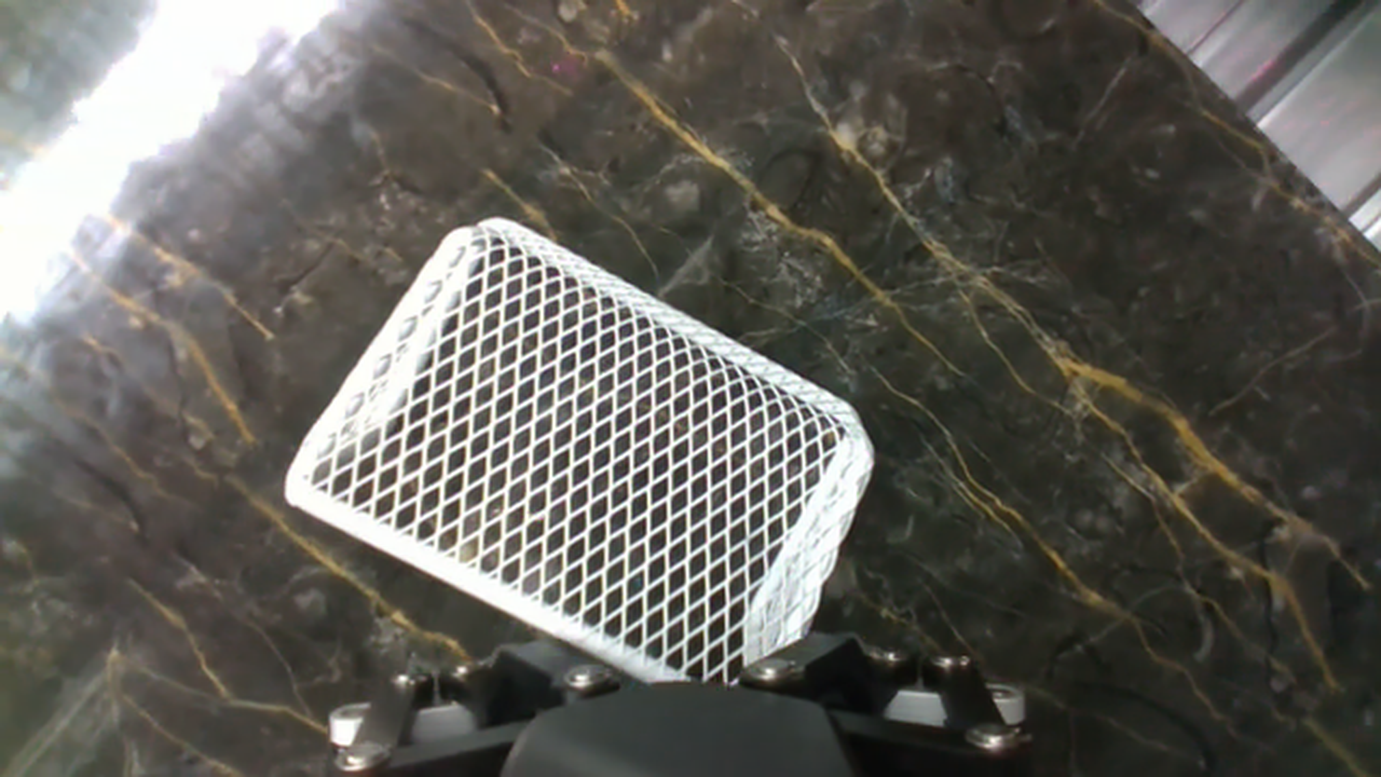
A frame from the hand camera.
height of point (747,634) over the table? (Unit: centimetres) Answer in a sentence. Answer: Its height is 0.0cm.
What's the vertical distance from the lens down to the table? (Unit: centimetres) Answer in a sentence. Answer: The camera is at 25.1cm.
